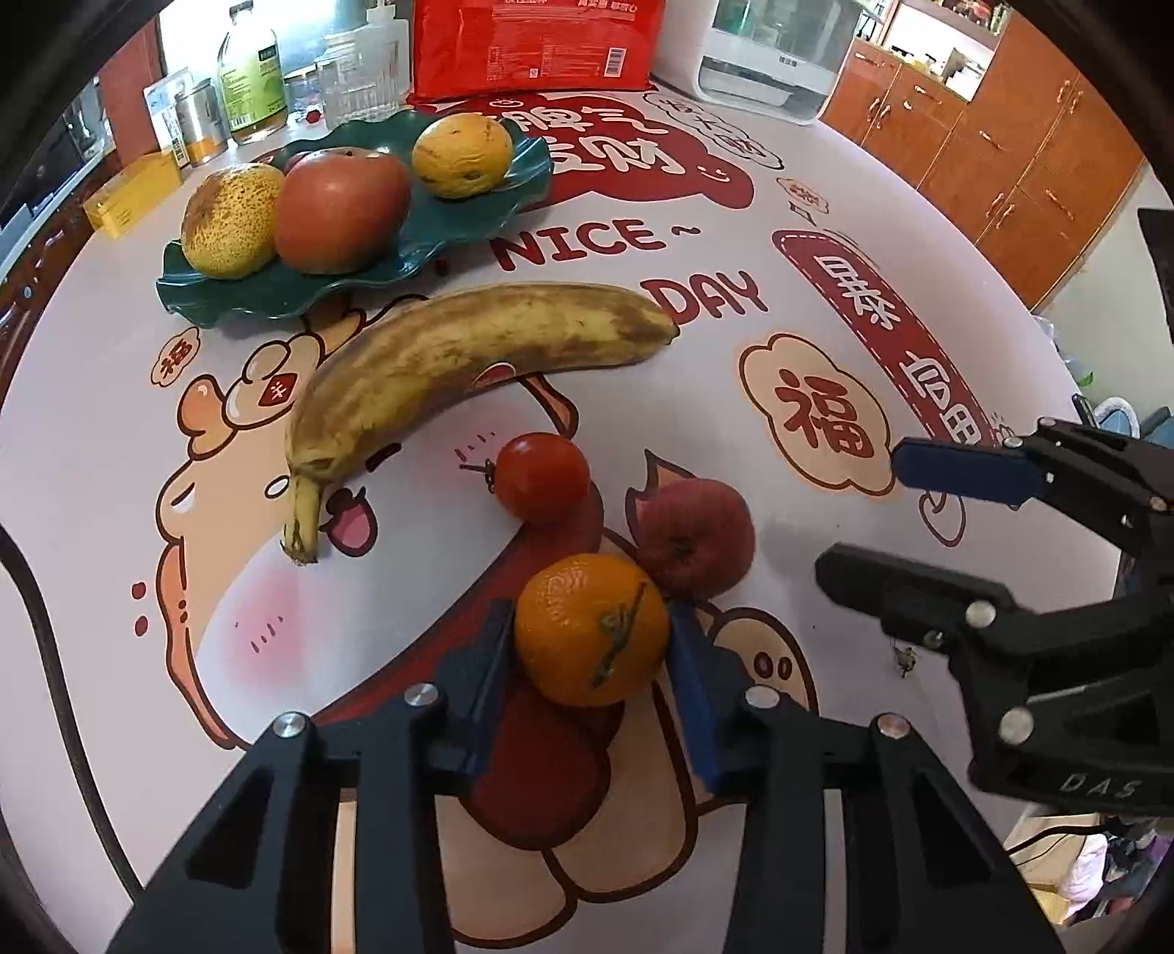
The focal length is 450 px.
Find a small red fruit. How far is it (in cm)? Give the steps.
Pixel: (540, 472)
Opposite edges: (507, 443), (573, 510)
Apparent size = sqrt((573 - 507)^2 + (510 - 443)^2) = 94 px
Physical size ≈ 2.7 cm
Depth = focal length * physical size / apparent size = 450 * 2.7 / 94 = 12.9 cm
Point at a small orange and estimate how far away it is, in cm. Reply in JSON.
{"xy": [580, 641], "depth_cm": 9.8}
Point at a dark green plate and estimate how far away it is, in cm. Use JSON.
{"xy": [275, 293], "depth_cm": 15.6}
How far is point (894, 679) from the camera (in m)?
0.14
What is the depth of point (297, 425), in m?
0.12
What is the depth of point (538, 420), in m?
0.16
